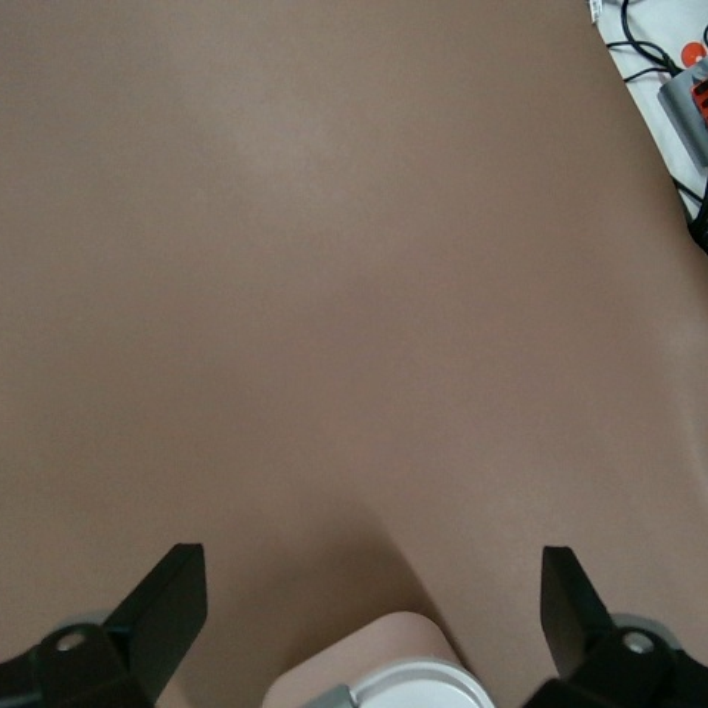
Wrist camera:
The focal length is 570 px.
the lid lateral position vs fingertips: right: 15 mm
the lid offset above or below gripper aim (wrist camera): down: 199 mm
